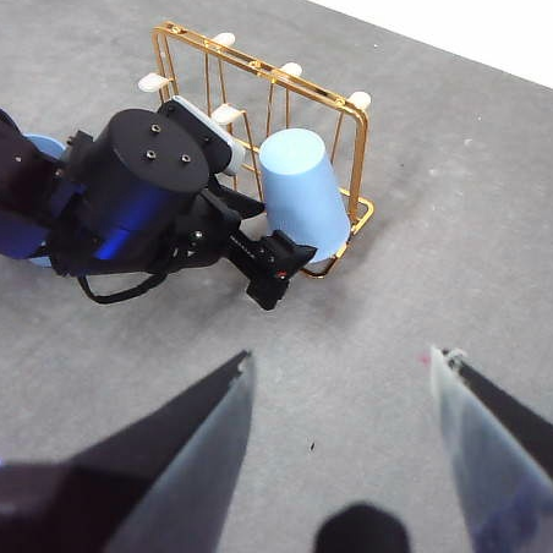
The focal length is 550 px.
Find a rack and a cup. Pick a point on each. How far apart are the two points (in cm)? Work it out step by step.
Rack: at (359, 137), depth ≈ 48.7 cm
Cup: at (304, 192), depth ≈ 46.1 cm
Offset across the image ≈ 6.9 cm
Depth offset = 48.7 - 46.1 = 2.6 cm
Straight-line distance = sqrt(offset across the image^2 + depth offset^2) = sqrt(6.9^2 + 2.6^2) = 7.4 cm
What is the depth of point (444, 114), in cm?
75.2
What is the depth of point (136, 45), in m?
0.762
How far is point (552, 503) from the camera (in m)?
0.077
